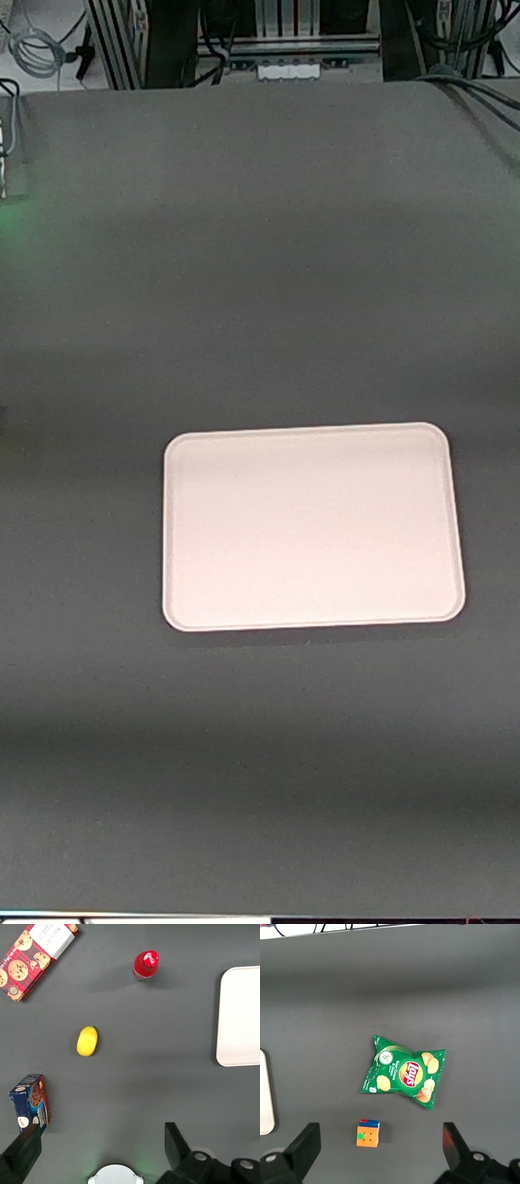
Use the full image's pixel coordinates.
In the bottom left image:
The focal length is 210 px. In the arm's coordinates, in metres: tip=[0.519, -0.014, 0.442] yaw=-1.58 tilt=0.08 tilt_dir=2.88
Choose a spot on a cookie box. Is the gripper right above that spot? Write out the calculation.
Cookie box: pixel (30, 1104)
Spot straight below the gripper: (114, 1035)
Error right in the image ≈ -0.212 m
Error up in the image ≈ -0.157 m
Image right, in the arm's axes = (cos(yaw), sin(yaw)) = (cos(-1.58), sin(-1.58)) = (-0.009, -1.000)
Image up, in the arm's axes = (-sin(yaw), cos(yaw)) = (1.000, -0.009)
Move = error right × image right + error up × image up = -0.212 × (-0.009, -1.000) + (-0.157) × (1.000, -0.009) = (-0.155, 0.213) m
New position = tip + move = (0.519, -0.014) + (-0.155, 0.213) = (0.364, 0.199) m
Distance to move = √((-0.155)² + 0.213²) = 0.263 m
Lined up (within 0.02 m)? 0.263 ≥ 0.02, so no
